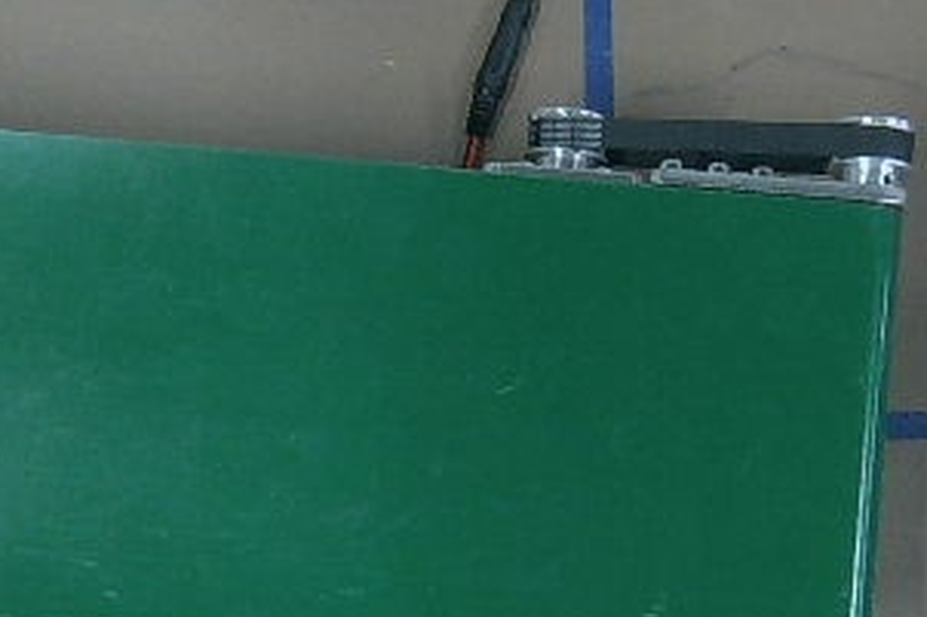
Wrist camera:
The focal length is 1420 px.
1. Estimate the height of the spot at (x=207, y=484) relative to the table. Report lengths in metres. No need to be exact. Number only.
0.07
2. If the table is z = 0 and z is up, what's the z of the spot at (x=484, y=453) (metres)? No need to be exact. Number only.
0.07
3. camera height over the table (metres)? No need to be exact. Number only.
0.51
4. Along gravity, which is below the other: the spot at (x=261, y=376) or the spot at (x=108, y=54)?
spot at (x=108, y=54)
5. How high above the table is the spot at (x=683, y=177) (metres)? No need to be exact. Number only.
0.07
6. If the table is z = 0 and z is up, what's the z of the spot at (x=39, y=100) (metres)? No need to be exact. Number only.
0.00
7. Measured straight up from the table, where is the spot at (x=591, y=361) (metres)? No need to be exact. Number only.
0.07
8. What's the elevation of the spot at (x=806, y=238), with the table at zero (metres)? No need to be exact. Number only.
0.07
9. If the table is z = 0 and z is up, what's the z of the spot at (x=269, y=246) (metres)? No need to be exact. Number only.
0.07
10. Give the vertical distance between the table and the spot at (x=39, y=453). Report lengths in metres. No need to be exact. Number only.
0.07
